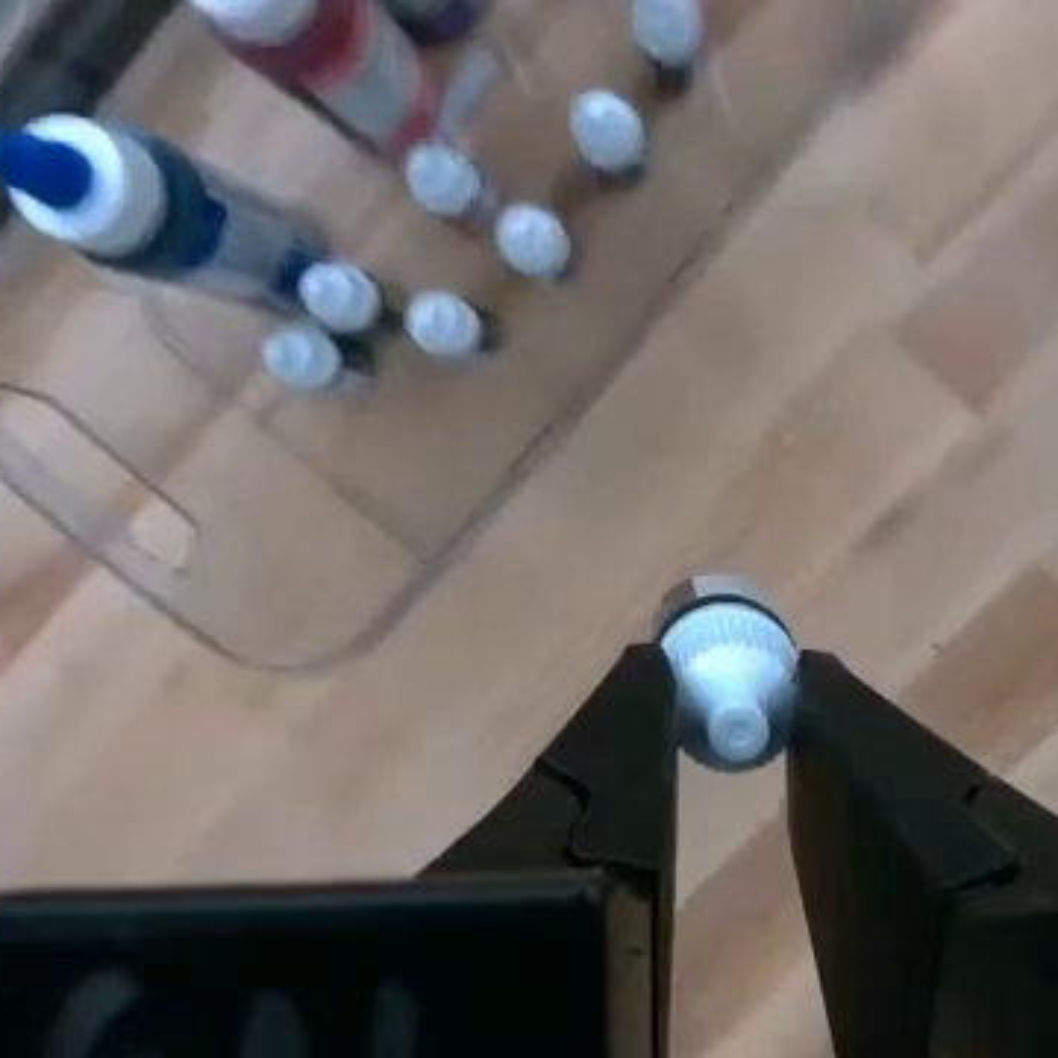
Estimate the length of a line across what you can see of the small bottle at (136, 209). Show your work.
Physical span ≈ 3.3 cm
Endpoints: (106, 267), (169, 147)
Span in the image = sqrt((169 - 106)^2 + (267 - 147)^2) = 136 px
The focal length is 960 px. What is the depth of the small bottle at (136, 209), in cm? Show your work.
Distance = focal length * physical span / span in the image = 960 * 3.3 / 136 = 23.3 cm
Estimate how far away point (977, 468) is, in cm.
29.8
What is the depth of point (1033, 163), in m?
0.29
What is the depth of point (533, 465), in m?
0.31
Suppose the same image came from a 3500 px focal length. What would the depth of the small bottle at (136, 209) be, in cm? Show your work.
Distance = focal length * physical span / span in the image = 3500 * 3.3 / 136 = 84.9 cm
